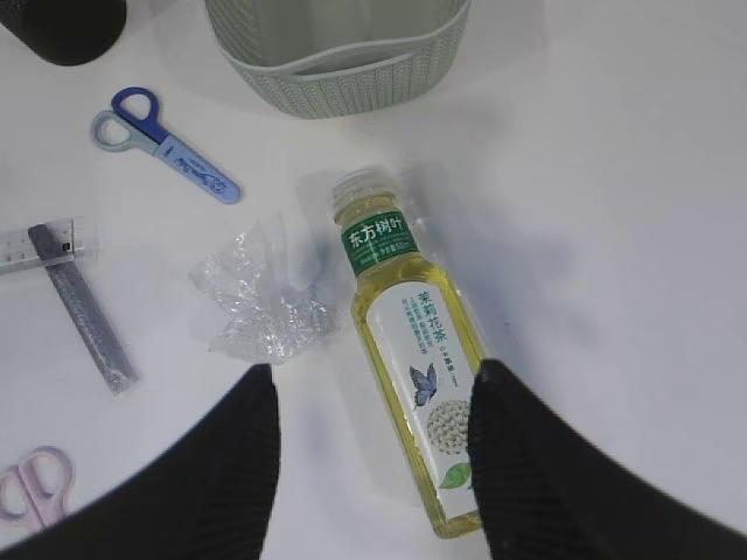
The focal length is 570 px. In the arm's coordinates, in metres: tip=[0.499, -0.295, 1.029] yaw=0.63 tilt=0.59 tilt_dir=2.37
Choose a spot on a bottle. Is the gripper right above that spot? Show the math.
Bottle: at (418, 335)
Going straight down, the gripper lands at: (401, 360)
Gap right in the image ≈ 0.009 m
Gap up in the image ≈ 0.012 m
Image right, in the arm's axes = (cos(yaw), sin(yaw)) = (cos(0.63), sin(0.63)) = (0.808, 0.589)
Image up, in the arm's axes = (-sin(yaw), cos(yaw)) = (-0.589, 0.808)
Move = gap right · image right + gap up · image up = 0.009 · (0.808, 0.589) + 0.012 · (-0.589, 0.808) = (0.000, 0.015) m
New position = tip + move = (0.499, -0.295) + (0.000, 0.015) = (0.499, -0.280) m
Distance to move = √(0.000² + 0.015²) = 0.015 m
Lined up (within 0.02 m)? 0.015 < 0.02, so yes
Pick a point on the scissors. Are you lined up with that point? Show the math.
Scissors: at (148, 137)
Going straight down, the gripper lands at: (401, 360)
Gap right in the image ≈ -0.180 m
Gap up in the image ≈ 0.154 m
Image right, in the arm's axes = (cos(yaw), sin(yaw)) = (cos(0.63), sin(0.63)) = (0.808, 0.589)
Image up, in the arm's axes = (-sin(yaw), cos(yaw)) = (-0.589, 0.808)
Move = gap right · image right + gap up · image up = -0.180 · (0.808, 0.589) + 0.154 · (-0.589, 0.808) = (-0.236, 0.018) m
New position = tip + move = (0.499, -0.295) + (-0.236, 0.018) = (0.263, -0.277) m
Distance to move = √((-0.236)² + 0.018²) = 0.237 m
Lined up (within 0.02 m)? 0.237 ≥ 0.02, so no
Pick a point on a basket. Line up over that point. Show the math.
Basket: at (320, 58)
Going straight down, the gripper lands at: (401, 360)
Gap right in the image ≈ -0.040 m
Gap up in the image ≈ 0.157 m
Image right, in the arm's axes = (cos(yaw), sin(yaw)) = (cos(0.63), sin(0.63)) = (0.808, 0.589)
Image up, in the arm's axes = (-sin(yaw), cos(yaw)) = (-0.589, 0.808)
Move = gap right · image right + gap up · image up = -0.040 · (0.808, 0.589) + 0.157 · (-0.589, 0.808) = (-0.125, 0.103) m
New position = tip + move = (0.499, -0.295) + (-0.125, 0.103) = (0.374, -0.192) m
Distance to move = √((-0.125)² + 0.103²) = 0.162 m
Already lined up (within 0.02 m)? 0.162 ≥ 0.02, so no
